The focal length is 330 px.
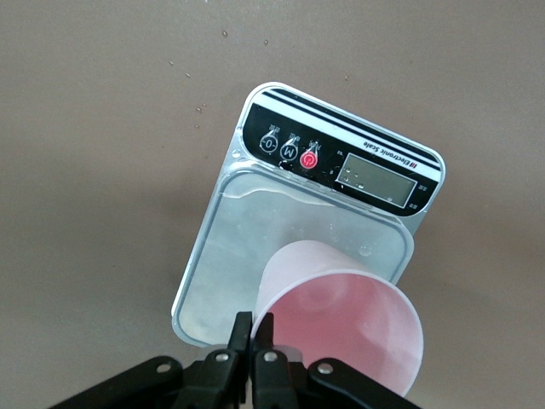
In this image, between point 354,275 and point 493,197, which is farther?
point 493,197

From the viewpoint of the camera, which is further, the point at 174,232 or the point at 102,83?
the point at 174,232

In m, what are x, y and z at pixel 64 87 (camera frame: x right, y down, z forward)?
(-0.145, -0.083, 0.225)

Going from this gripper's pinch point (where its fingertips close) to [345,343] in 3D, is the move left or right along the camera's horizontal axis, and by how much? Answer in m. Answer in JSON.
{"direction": "right", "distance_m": 0.051}

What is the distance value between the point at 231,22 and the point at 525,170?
242mm

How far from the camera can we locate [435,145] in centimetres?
24.3

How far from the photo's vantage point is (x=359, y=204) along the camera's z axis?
9.10 inches

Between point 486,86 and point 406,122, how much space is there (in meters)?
0.06

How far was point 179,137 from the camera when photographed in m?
0.24

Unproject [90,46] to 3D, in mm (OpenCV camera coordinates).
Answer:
(-123, -108, 218)

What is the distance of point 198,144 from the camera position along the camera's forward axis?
0.24 metres

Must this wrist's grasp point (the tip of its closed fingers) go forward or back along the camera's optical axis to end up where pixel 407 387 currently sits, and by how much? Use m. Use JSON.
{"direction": "back", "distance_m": 0.019}

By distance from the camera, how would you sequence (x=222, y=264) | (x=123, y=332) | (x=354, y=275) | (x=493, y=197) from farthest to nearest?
1. (x=123, y=332)
2. (x=493, y=197)
3. (x=222, y=264)
4. (x=354, y=275)

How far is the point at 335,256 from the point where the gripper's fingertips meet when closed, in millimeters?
62

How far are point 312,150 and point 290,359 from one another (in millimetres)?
134

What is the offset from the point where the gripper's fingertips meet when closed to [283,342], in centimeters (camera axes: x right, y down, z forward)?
(1.5, 1.5, 2.4)

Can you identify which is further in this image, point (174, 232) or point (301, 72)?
point (174, 232)

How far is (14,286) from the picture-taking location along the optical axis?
27.4 centimetres

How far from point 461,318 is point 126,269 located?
294 millimetres

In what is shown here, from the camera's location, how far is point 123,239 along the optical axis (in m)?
0.26

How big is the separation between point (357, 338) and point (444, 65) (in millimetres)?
190

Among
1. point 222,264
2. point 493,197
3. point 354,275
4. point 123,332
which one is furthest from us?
point 123,332

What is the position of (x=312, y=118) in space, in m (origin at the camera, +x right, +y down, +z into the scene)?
(0.025, -0.058, 0.216)

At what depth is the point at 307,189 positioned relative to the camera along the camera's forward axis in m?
0.22

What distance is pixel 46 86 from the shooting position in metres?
0.23

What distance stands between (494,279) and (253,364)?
25.3cm

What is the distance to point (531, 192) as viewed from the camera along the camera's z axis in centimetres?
25.6
